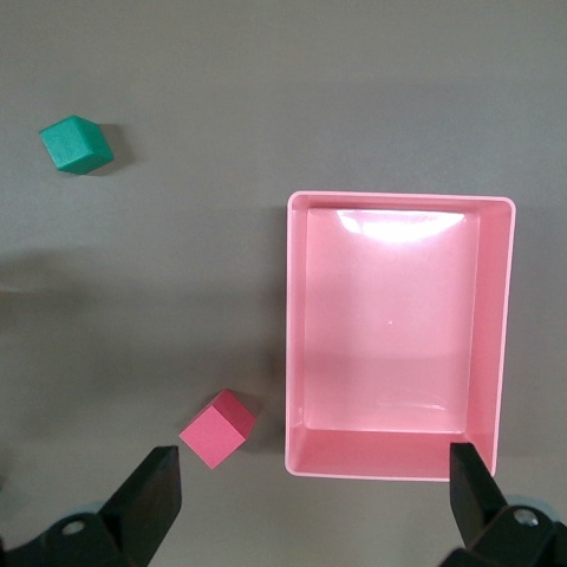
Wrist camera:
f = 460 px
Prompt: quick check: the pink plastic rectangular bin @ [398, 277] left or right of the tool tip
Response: right

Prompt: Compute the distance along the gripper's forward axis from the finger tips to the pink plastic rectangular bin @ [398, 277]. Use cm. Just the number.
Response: 42.5

